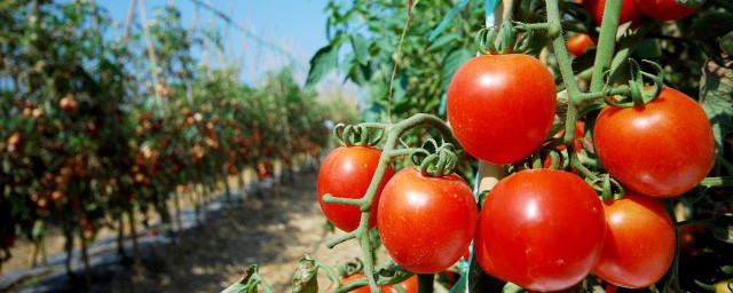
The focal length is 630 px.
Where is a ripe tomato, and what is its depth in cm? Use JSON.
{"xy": [656, 144], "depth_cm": 30.9}
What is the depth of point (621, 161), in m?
0.314
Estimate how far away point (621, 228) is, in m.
0.323
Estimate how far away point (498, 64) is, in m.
0.322
